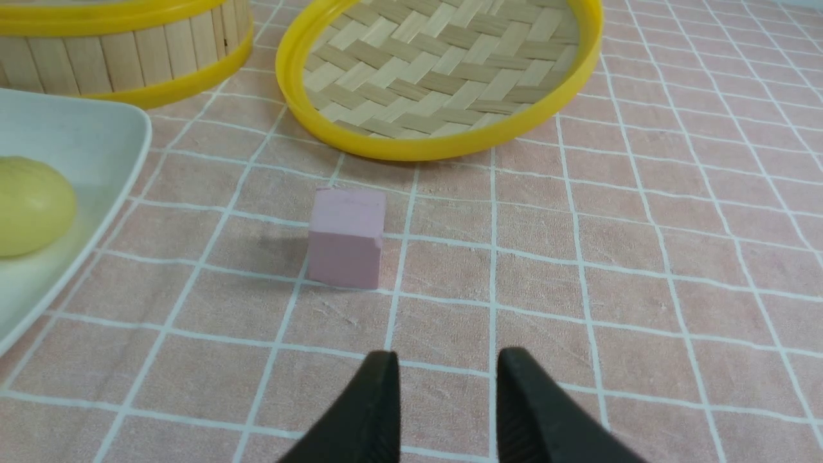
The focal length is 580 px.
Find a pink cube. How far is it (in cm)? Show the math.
Location: (346, 236)
Endpoints: (341, 286), (349, 189)
Span in pixels = sqrt((349 - 341)^2 + (286 - 189)^2) = 97 px
Real span: about 4.8 cm
Depth = focal length * real span / span in pixels = 580 * 4.8 / 97 = 28.7 cm
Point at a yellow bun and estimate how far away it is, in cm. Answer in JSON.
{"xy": [32, 205], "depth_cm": 25.8}
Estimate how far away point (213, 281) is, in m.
0.281
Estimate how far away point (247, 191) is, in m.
0.333
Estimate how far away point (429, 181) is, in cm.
35.9
